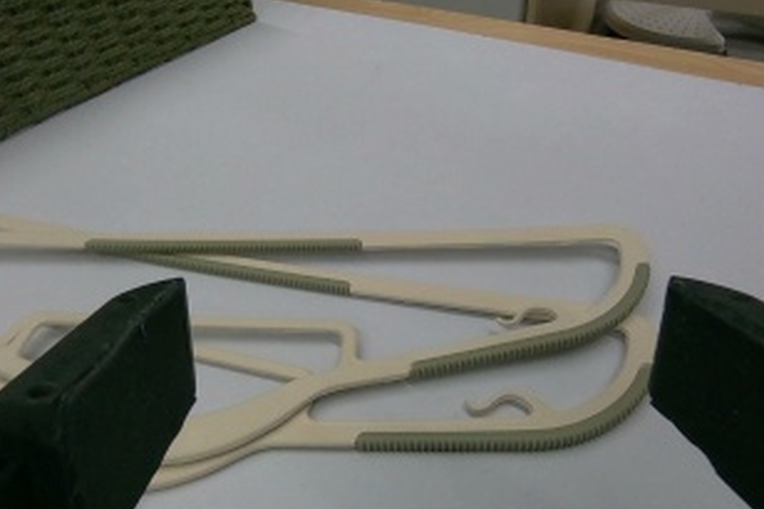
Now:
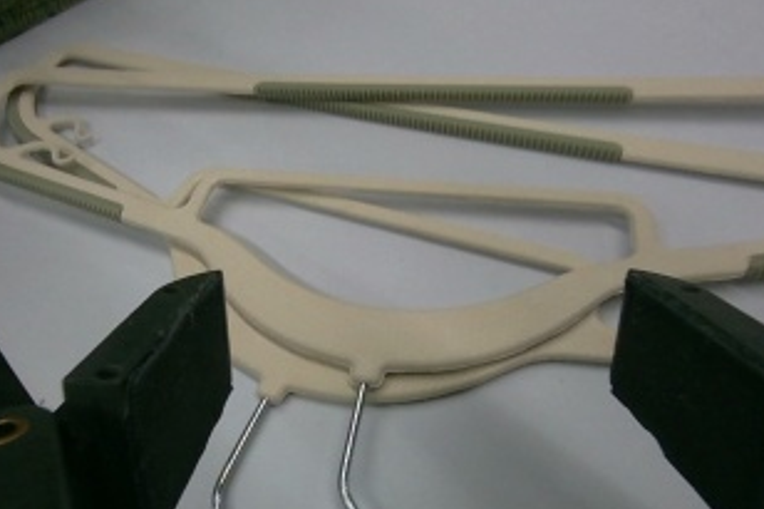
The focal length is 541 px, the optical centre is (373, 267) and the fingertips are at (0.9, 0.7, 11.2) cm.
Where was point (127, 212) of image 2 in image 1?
out of view
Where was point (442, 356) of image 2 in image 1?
[186, 451]
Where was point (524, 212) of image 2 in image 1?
[274, 336]
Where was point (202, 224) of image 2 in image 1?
[21, 359]
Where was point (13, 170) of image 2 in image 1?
out of view
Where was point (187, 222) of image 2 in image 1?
[9, 358]
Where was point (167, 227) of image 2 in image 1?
out of view
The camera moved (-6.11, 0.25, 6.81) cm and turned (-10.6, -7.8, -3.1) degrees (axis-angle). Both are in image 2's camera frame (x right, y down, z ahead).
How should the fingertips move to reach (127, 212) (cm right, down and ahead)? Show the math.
In image 1: out of view, so can't triangulate
Depth by eye ≈ 19.5 cm
Right of the camera = (x − centre x) × depth / focal length = (127 − 373) × 19.5 / 541 = -8.9 cm
Down from the camera = (y − centre y) × depth / focal length = (212 − 267) × 19.5 / 541 = -2.0 cm
From the fingertips = (right, down, depth) − fingertips = (-8.9, -2.0, 19.5) − (0.9, 0.7, 11.2) = (-9.8, -2.7, 8.3) cm
If I closed now, would that point be between the fingertips? no
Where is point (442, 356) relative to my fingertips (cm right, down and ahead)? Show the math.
In image 1: (186, 451)
Lens distortion: small
Without the rotation = (186, 451) rotated by (10.6, 7.8, 3.1) degrees = (265, 333)
Parallax in x = 265 − 442 = -177 px
Pixels from centre = 265 − 373 = -108 px
Depth = (focal length × move right − pixels from centre × move ahead) / parallax = (541 × (-6.11) − (-108) × 6.81) / (-177) = (-3305.51 − (-735.48)) / (-177) = -2570.03 / (-177) = 14.5 cm
Right of the camera = (x − centre x) × depth / focal length = (442 − 373) × 14.5 / 541 = 1.8 cm
Down from the camera = (y − centre y) × depth / focal length = (356 − 267) × 14.5 / 541 = 2.4 cm
From the fingertips = (right, down, depth) − fingertips = (1.8, 2.4, 14.5) − (0.9, 0.7, 11.2) = (0.9, 1.7, 3.3) cm
If I closed now, would that point be between the fingertips? no
